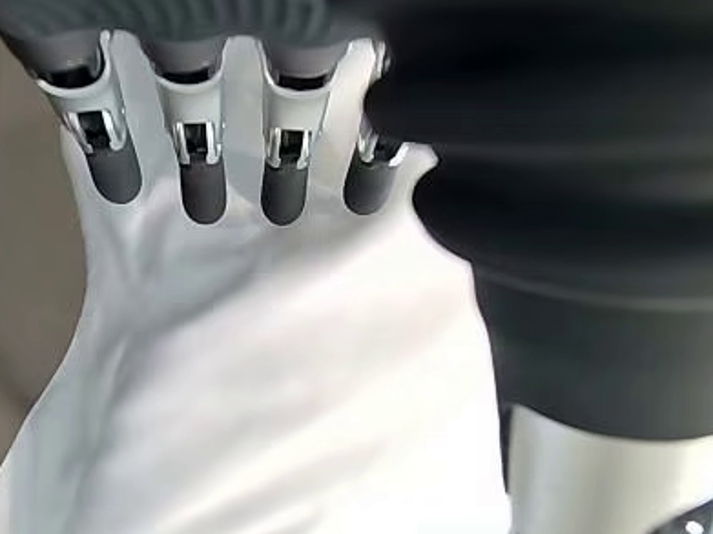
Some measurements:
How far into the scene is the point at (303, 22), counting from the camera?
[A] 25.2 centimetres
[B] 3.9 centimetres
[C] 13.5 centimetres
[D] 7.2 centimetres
D
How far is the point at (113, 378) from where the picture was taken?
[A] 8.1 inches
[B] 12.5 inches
A
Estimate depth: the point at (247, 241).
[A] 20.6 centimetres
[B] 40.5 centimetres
A
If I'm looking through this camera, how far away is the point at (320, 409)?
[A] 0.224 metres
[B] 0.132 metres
A
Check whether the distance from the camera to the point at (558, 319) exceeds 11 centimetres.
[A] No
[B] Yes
A
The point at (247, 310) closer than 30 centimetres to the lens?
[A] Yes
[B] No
A
